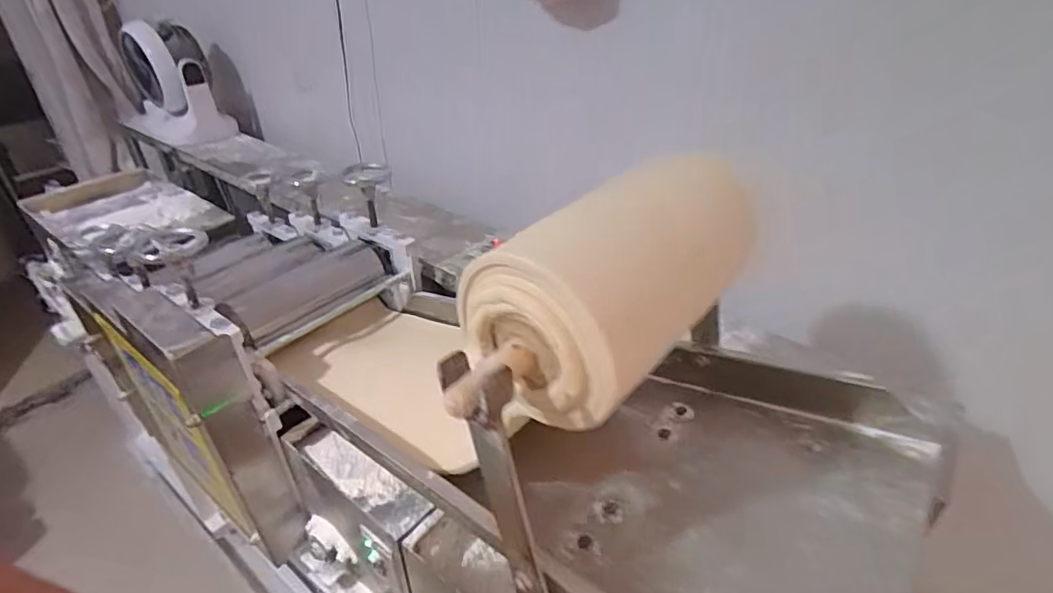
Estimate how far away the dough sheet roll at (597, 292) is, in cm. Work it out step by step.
Edge pixels: (444, 398), (753, 213)
Actual span ≈ 27.5 cm
Span in the image = √((753 - 444)² + (398 - 213)²) = 360 px
Focal length ≈ 550 px
Distance from the camera = focal length · actual span / span in the image = 550 · 27.5 / 360 = 42.0 cm
